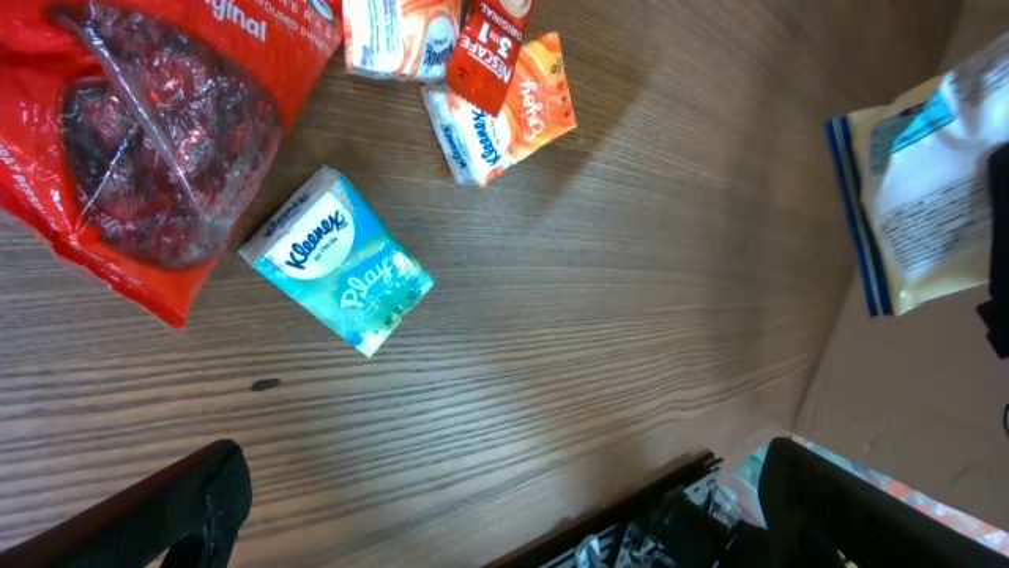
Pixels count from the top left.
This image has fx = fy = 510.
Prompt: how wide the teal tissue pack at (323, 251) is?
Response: around 4.8 cm

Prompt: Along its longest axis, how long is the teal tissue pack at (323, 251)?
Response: around 7.2 cm

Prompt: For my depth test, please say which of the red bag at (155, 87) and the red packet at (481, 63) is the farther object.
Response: the red packet

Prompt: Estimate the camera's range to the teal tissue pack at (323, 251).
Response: around 20.8 cm

